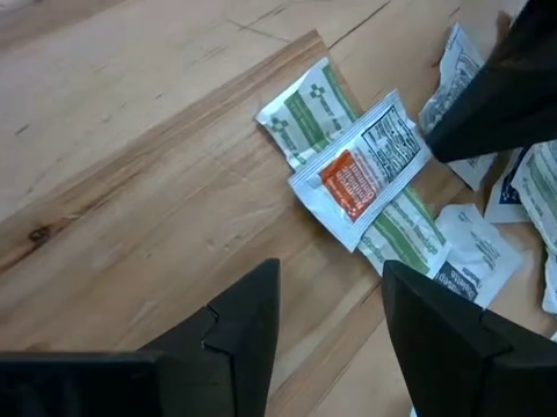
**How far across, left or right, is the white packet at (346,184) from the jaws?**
0.7 cm to the right, roughly.

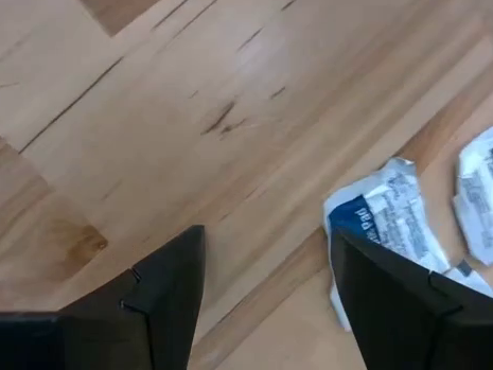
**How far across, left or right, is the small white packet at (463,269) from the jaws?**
7.7 cm to the right, roughly.

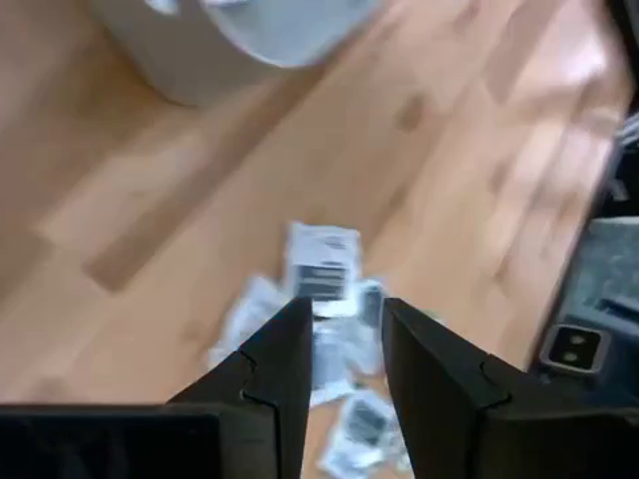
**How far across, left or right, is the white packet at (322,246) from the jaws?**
0.1 cm to the left, roughly.

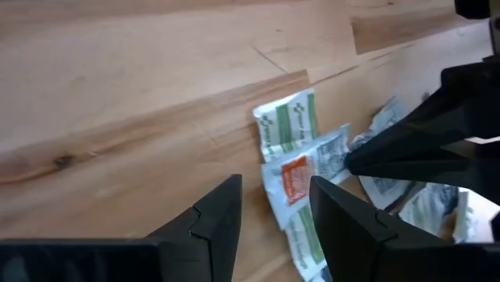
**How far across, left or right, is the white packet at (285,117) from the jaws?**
0.5 cm to the right, roughly.

